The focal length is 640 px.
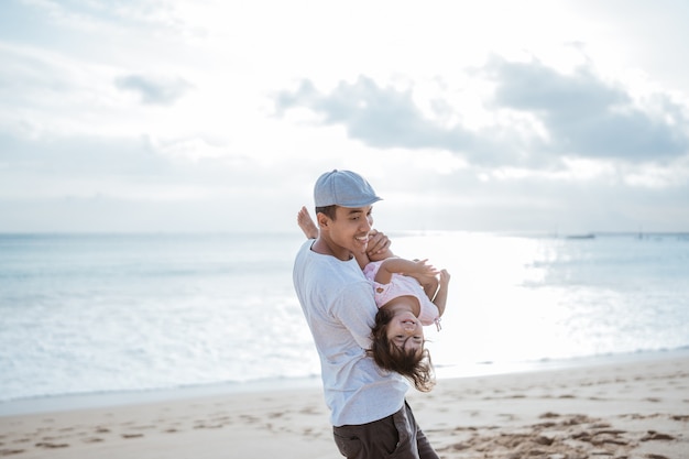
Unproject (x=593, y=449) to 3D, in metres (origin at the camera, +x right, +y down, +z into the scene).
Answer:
(1.95, 1.72, 5.04)

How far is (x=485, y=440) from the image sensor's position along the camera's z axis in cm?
567

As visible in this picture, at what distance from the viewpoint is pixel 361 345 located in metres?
2.43

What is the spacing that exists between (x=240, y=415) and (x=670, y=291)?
22.6 metres

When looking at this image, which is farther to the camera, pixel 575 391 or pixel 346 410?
pixel 575 391

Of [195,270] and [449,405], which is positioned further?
[195,270]

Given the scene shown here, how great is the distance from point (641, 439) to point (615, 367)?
5758 millimetres

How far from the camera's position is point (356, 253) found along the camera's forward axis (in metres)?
2.62

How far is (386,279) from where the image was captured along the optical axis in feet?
8.52

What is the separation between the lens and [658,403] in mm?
6816

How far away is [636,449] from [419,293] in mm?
3386

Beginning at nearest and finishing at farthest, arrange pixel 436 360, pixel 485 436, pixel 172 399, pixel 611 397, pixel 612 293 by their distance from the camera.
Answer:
pixel 485 436
pixel 611 397
pixel 172 399
pixel 436 360
pixel 612 293

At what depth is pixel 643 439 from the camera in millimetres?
5195

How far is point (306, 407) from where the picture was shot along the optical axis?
7.75 m

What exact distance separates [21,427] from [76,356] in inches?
193

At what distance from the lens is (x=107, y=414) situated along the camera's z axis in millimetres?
7914

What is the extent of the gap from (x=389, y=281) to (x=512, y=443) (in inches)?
139

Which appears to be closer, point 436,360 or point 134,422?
point 134,422

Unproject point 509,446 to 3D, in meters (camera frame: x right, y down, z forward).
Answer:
(1.37, 1.81, 5.38)

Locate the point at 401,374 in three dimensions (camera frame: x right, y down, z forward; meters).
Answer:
(0.22, 0.56, 2.46)

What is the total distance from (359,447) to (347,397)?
211 millimetres

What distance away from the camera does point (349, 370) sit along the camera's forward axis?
8.13 feet

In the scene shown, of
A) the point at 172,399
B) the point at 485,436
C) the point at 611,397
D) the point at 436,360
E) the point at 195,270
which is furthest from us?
the point at 195,270
